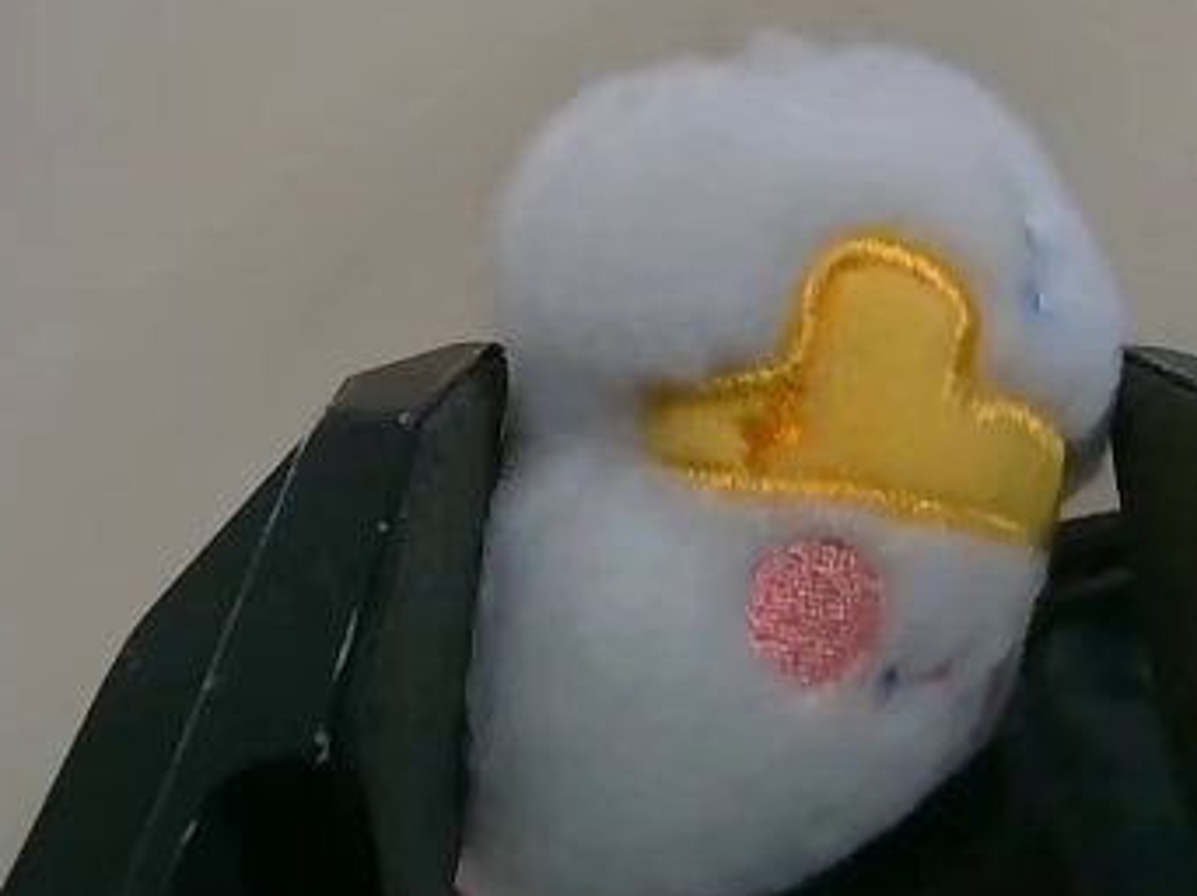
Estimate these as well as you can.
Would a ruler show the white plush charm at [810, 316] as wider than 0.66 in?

yes

